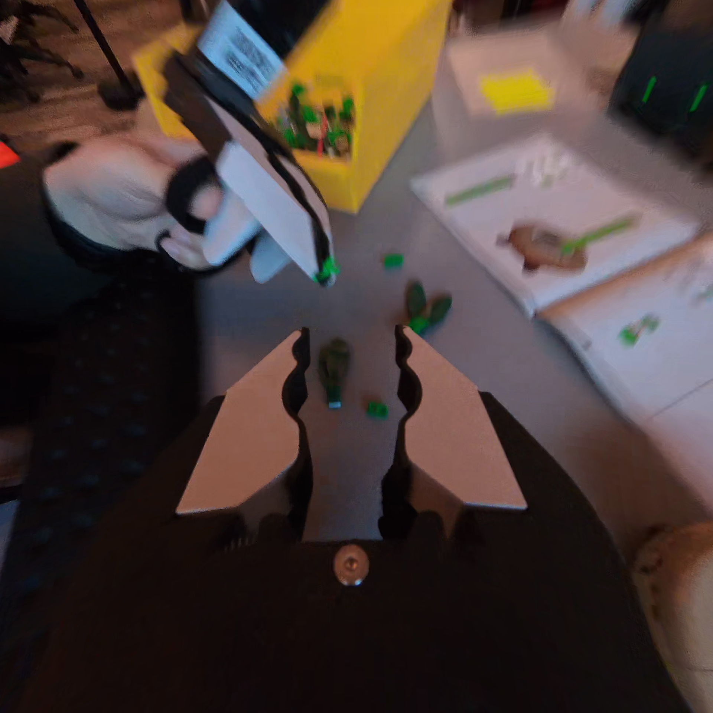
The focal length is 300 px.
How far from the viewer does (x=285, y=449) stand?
7.5cm

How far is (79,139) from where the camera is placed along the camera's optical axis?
1864mm

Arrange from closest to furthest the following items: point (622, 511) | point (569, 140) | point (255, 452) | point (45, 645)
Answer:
1. point (255, 452)
2. point (45, 645)
3. point (622, 511)
4. point (569, 140)

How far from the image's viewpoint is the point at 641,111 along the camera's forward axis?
0.360m

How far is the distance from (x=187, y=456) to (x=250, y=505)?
0.074ft

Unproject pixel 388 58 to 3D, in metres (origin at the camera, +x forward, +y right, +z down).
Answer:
(0.232, 0.025, -0.231)

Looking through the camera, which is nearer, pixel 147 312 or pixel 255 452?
pixel 255 452

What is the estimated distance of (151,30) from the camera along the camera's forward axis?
8.701 feet

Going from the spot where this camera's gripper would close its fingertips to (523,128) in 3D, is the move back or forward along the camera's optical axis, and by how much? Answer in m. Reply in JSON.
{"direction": "forward", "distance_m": 0.205}

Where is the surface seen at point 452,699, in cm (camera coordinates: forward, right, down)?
(3.8, 1.2, 4.3)

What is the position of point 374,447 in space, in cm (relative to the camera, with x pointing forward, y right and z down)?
(19.3, 1.2, 5.9)

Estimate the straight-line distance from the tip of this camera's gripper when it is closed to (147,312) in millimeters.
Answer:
173

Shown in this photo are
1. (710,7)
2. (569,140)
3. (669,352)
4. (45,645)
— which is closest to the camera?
(45,645)

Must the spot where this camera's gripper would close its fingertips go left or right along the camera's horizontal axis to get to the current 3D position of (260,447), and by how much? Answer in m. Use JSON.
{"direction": "left", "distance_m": 0.023}

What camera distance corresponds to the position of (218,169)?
0.130 m

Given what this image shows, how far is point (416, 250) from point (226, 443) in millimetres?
248

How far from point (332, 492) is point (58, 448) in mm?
167

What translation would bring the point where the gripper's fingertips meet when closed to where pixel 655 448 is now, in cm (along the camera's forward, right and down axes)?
(3.1, 18.5, 6.9)

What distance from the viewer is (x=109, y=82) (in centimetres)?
202.0

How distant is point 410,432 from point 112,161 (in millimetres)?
216

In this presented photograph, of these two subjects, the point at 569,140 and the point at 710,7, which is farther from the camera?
the point at 710,7

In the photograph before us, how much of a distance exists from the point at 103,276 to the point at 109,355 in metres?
0.070

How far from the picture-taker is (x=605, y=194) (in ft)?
0.964

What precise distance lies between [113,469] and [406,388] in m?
0.179

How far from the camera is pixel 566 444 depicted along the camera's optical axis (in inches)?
7.41

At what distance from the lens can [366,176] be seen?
0.287 m

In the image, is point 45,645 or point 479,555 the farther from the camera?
point 45,645
